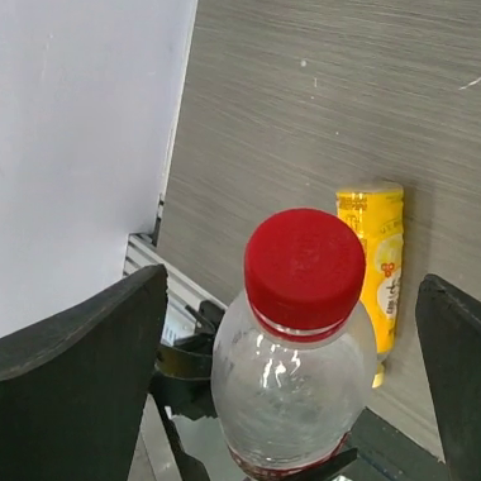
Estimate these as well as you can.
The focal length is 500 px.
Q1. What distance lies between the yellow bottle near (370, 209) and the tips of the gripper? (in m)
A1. around 0.334 m

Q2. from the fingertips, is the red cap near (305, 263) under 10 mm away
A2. no

